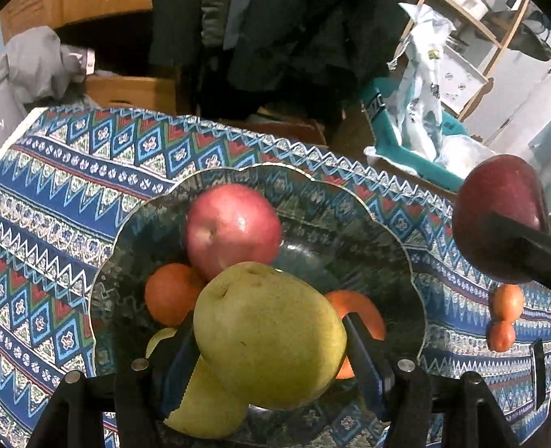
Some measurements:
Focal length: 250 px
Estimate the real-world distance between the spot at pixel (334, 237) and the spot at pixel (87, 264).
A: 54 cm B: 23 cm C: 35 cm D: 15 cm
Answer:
B: 23 cm
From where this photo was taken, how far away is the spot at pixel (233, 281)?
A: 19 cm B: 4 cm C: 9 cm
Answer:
C: 9 cm
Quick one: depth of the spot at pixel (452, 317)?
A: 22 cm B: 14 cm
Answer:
A: 22 cm
